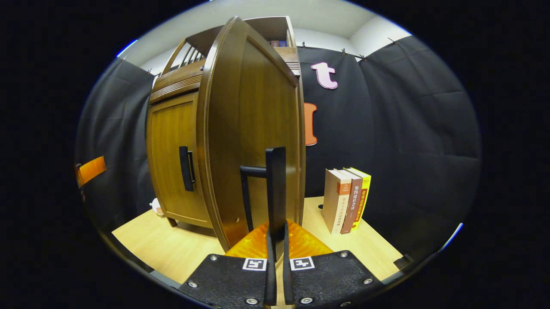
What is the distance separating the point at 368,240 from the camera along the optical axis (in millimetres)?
90

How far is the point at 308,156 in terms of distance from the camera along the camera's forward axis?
244mm

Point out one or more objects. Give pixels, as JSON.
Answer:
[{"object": "table", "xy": [172, 249]}]

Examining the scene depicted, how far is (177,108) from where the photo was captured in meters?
0.101

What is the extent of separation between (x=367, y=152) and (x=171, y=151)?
31.1 cm

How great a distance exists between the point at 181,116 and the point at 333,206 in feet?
0.587

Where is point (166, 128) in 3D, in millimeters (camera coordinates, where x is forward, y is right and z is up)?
(104, -110, 34)

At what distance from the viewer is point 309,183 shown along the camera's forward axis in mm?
249

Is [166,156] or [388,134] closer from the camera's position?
[166,156]

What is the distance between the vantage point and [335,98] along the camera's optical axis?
23.0cm

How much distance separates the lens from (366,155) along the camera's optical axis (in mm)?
235

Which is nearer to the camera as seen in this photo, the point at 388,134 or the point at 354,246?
the point at 354,246

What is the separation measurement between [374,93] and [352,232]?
30.1 centimetres

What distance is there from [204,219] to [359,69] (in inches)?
16.66

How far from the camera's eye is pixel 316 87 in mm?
230

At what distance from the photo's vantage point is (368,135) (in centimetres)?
23.1

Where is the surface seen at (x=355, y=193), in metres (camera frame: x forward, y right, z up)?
(0.106, 0.072, -0.037)

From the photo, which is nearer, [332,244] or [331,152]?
[332,244]
